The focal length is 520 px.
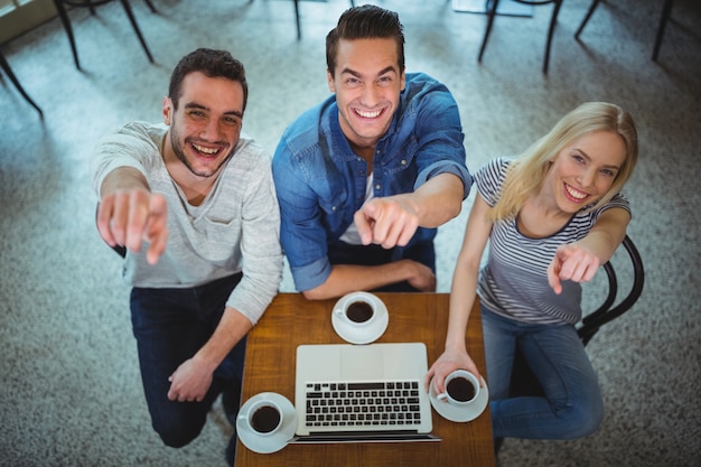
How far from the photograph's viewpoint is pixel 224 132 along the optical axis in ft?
4.60

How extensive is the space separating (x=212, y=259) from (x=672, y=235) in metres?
2.09

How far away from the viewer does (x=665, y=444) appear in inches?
74.2

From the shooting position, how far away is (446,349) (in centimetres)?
129

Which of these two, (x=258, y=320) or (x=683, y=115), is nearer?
(x=258, y=320)

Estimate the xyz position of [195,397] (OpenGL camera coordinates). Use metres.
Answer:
(-0.46, -0.49, -1.54)

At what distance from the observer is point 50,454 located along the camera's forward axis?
1873mm

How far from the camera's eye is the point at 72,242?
241cm

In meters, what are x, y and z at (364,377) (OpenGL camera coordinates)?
(0.03, -0.35, -1.26)

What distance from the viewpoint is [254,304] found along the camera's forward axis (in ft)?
4.68

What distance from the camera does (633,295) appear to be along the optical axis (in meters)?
1.42

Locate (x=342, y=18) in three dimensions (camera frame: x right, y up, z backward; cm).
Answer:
(-2, 57, -136)

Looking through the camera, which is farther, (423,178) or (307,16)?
(307,16)

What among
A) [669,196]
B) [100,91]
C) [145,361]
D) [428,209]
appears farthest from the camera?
[100,91]

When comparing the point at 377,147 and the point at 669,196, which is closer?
the point at 377,147

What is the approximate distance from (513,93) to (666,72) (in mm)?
942

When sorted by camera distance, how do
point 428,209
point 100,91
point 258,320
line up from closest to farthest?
point 428,209 < point 258,320 < point 100,91

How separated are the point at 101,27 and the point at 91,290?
78.4 inches

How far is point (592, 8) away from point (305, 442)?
3070 millimetres

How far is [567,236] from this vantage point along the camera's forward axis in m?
1.46

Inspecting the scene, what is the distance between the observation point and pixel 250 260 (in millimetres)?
1533

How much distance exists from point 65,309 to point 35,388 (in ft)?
1.12

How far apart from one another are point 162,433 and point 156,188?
0.81m
